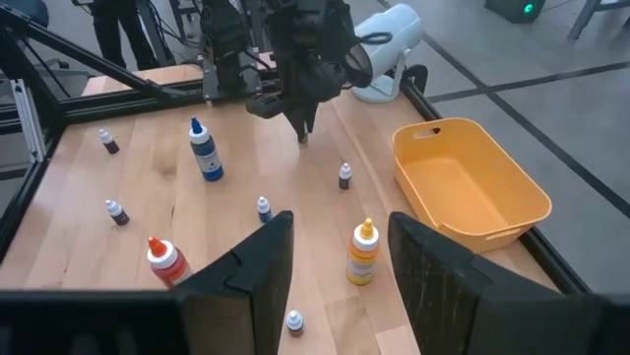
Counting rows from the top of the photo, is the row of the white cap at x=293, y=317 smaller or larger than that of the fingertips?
larger
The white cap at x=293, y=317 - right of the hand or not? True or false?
false
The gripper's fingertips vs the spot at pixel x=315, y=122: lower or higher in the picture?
lower
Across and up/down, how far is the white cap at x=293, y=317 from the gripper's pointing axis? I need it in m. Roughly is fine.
left 0.03; down 0.21
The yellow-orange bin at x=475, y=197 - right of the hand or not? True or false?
true
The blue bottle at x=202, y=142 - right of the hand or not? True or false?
false
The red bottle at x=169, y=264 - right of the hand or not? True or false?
false
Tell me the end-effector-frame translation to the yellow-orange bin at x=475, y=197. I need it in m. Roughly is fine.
right 0.24; down 0.15; forward 0.35
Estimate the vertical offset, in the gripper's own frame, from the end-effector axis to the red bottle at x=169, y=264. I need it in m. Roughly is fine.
down 0.15
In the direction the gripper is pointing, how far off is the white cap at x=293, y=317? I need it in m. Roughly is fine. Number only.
0.18
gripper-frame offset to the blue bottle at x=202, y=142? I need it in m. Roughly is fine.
left 0.18; down 0.07; forward 0.37
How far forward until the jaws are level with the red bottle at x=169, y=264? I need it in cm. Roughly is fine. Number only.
19
